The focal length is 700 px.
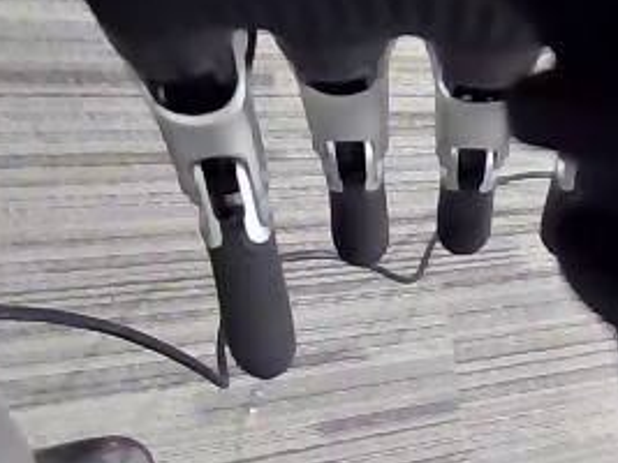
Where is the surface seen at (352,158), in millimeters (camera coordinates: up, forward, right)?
(16, 166, 11)

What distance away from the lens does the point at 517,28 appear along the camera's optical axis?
88 millimetres

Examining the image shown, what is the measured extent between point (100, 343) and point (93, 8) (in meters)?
0.594

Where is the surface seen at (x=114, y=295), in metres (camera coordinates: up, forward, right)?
(-0.061, 0.675, -0.173)

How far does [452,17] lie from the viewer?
0.293 feet

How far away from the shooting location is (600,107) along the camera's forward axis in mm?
59

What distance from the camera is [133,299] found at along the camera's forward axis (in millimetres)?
676

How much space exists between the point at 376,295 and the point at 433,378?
105 millimetres

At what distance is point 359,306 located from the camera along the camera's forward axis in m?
0.709

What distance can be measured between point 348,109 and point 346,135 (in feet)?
0.034

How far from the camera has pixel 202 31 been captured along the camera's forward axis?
105 mm

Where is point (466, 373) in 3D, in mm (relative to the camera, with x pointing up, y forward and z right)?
(-149, 708, 164)

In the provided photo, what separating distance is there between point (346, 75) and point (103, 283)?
578mm

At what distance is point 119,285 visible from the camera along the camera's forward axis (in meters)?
0.677

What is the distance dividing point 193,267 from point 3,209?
0.533ft

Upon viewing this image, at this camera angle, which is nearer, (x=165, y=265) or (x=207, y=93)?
(x=207, y=93)

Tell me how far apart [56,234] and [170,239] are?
9.4cm

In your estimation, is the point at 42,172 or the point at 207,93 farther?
the point at 42,172

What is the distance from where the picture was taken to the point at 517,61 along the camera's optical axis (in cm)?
12.6

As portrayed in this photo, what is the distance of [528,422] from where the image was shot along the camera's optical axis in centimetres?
70.5
